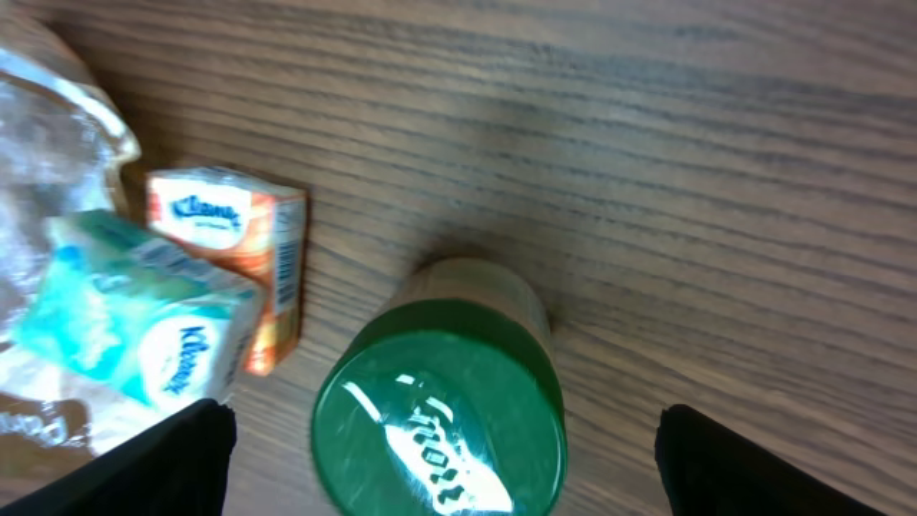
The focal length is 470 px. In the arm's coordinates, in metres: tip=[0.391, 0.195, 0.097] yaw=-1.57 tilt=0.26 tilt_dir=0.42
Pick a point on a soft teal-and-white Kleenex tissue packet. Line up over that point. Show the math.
Soft teal-and-white Kleenex tissue packet: at (141, 317)
Spot straight below the gripper: (460, 394)
Offset right in the picture ≈ -0.106 m
Offset up in the picture ≈ 0.004 m
Picture right, in the arm's axes = (cos(yaw), sin(yaw)) = (cos(-1.57), sin(-1.57)) = (0.001, -1.000)
Picture up, in the arm's axes = (-sin(yaw), cos(yaw)) = (1.000, 0.001)
Move = offset right × picture right + offset up × picture up = -0.106 × (0.001, -1.000) + 0.004 × (1.000, 0.001) = (0.004, 0.106) m
Goal = tip + move = (0.391, 0.195) + (0.004, 0.106) = (0.395, 0.301) m
Distance to move = √(0.004² + 0.106²) = 0.106 m
Lined up already (within 0.02 m)? 0.106 ≥ 0.02, so no
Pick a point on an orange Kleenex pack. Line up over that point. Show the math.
Orange Kleenex pack: at (234, 215)
Spot straight below the gripper: (460, 394)
Offset right in the picture ≈ -0.092 m
Offset up in the picture ≈ 0.033 m
Picture right, in the arm's axes = (cos(yaw), sin(yaw)) = (cos(-1.57), sin(-1.57)) = (0.001, -1.000)
Picture up, in the arm's axes = (-sin(yaw), cos(yaw)) = (1.000, 0.001)
Move = offset right × picture right + offset up × picture up = -0.092 × (0.001, -1.000) + 0.033 × (1.000, 0.001) = (0.033, 0.092) m
Goal = tip + move = (0.391, 0.195) + (0.033, 0.092) = (0.424, 0.287) m
Distance to move = √(0.033² + 0.092²) = 0.098 m
Lined up already (within 0.02 m)? 0.098 ≥ 0.02, so no
